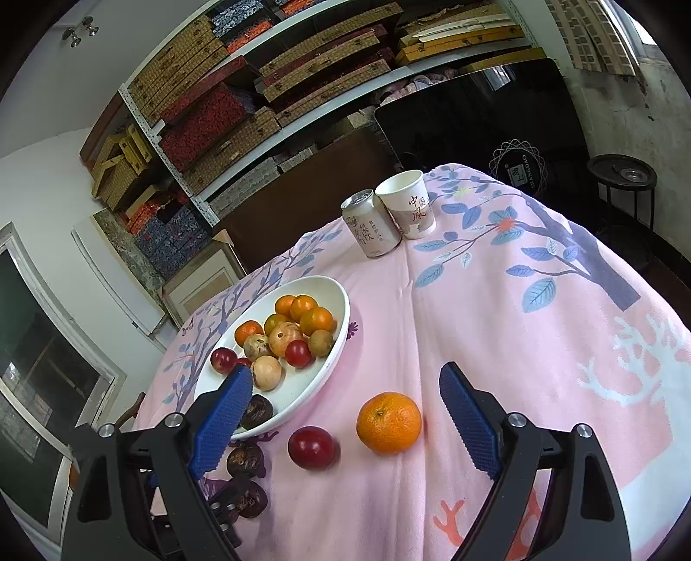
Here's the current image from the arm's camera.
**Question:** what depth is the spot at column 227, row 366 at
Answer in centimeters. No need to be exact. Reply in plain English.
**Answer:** The picture puts the spot at column 227, row 366 at a depth of 34 centimeters.

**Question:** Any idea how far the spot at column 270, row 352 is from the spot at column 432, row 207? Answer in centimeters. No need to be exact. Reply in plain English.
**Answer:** The spot at column 270, row 352 and the spot at column 432, row 207 are 33 centimeters apart.

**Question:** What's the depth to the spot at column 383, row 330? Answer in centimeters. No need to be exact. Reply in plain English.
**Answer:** In this image, the depth of the spot at column 383, row 330 is roughly 28 centimeters.

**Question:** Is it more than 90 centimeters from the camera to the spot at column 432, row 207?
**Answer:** Nope

